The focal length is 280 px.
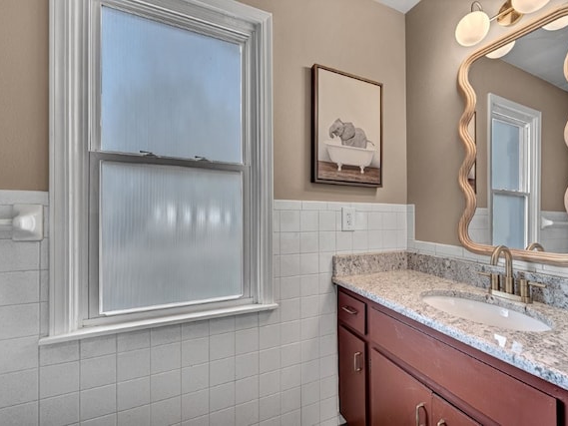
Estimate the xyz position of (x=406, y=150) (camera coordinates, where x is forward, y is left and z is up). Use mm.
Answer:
(1833, -812, 415)

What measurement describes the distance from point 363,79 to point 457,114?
22.2 inches

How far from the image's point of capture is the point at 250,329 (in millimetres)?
1414

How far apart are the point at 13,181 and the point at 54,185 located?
12 cm

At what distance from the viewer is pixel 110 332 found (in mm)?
1143

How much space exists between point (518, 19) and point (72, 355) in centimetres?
238

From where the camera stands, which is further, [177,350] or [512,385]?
[177,350]

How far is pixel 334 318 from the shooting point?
162 centimetres

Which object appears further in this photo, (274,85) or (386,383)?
(274,85)

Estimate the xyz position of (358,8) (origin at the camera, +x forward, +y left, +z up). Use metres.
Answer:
(1.69, -0.46, 1.24)

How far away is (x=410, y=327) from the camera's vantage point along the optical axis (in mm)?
1101

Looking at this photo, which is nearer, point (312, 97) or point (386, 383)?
point (386, 383)

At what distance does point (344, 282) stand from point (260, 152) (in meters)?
0.82

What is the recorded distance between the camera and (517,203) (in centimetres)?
127

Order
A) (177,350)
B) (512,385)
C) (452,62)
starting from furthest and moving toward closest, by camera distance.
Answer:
(452,62), (177,350), (512,385)

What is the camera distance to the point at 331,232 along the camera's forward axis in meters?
1.60

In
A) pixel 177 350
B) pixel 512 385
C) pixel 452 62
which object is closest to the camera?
pixel 512 385

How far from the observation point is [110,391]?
1.17 meters

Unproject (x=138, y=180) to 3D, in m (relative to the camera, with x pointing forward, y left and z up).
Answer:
(1.27, 0.65, 0.15)

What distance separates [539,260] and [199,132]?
63.7 inches

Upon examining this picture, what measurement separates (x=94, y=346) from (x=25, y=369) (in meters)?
0.21

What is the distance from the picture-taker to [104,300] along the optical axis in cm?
121

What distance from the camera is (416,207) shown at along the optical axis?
1.76 meters
